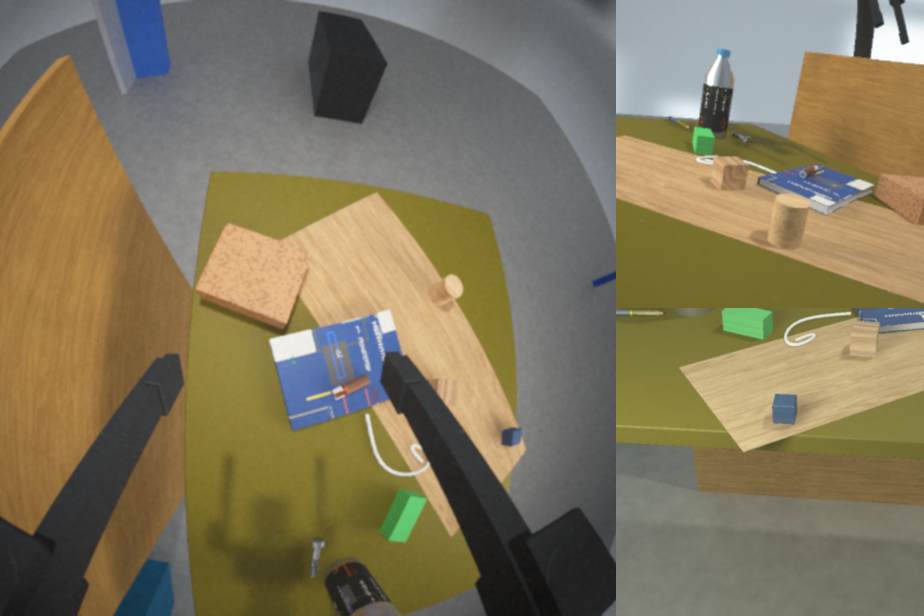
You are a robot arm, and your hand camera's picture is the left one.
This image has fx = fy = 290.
Input: Report the depth value at the bolt at (316, 554). Report lengths in cm.
Output: Close to 29.2cm.
Input: Please estimate how far the bolt at (316, 554) lies from the battery at (349, 386). Report lengths in cm.
Output: It's about 24.4cm.
Input: 70cm — is the box at (253, 275) closer than that to the camera? (Y/N)
Output: Y
Input: For the log: distance between the book at (332, 367) and the box at (253, 275), in cm?
Output: Looks like 15.2cm.
Input: Determine the distance from the block at (402, 515) to the cube at (445, 389). Report lengths in cm.
Output: About 18.5cm.
Input: What's the distance from my viewpoint to the book at (332, 367), in cm?
Output: Around 36.1cm.
Input: Depth order question: does the block at (402, 515) come after the point at (404, 248) going away from the camera? (Y/N)
Output: N
Input: Depth reading at the cube at (445, 389), in cm?
Output: Somewhere near 35.9cm.
